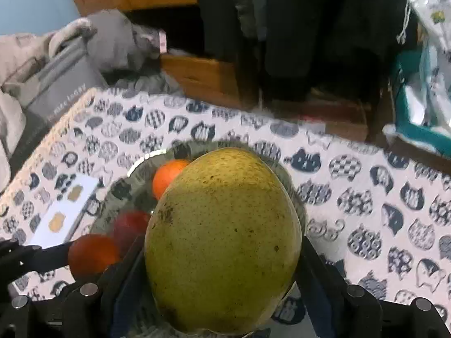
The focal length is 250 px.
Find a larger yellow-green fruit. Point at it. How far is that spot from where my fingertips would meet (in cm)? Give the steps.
Where the fingertips would meet: at (223, 246), depth ≈ 12.9 cm
Larger yellow-green fruit: at (223, 236), depth ≈ 7.9 cm
Ahead = object depth - fingertip depth = 7.9 - 12.9 = -5.0 cm
Right of the fingertips ≈ 0.0 cm
Down from the fingertips ≈ -1.7 cm
Total distance = √(ahead² + right² + down²) = √((-5.0)² + 0.0² + (-1.7)²) = 5.3 cm
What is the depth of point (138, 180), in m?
0.328
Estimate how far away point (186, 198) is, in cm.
8.9
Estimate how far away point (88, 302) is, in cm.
6.5
